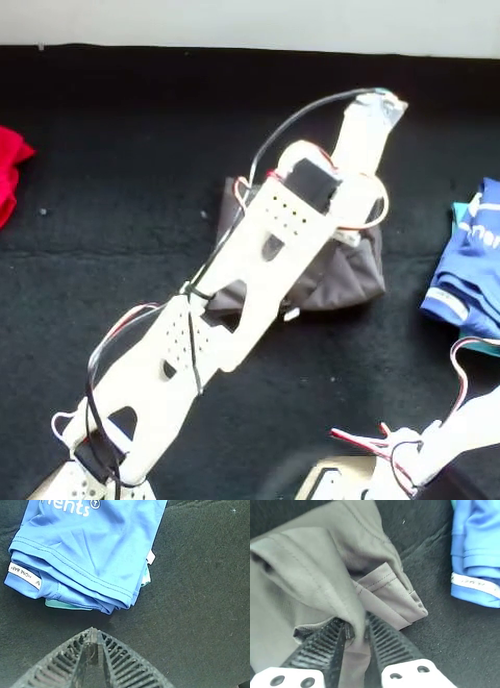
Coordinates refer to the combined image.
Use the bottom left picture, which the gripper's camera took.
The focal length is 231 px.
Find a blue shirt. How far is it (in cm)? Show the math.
Location: (91, 541)
Opposite edges: (22, 521), (149, 553)
Size in pixels = sqrt((149 - 22)**2 + (553 - 521)**2) = 131 px
True size ~ 16.0 cm
Distance = focal length * true size / size in pixels = 231 * 16.0 / 131 = 28.2 cm
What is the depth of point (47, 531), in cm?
26.2
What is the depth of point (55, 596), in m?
0.262
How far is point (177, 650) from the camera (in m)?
0.359
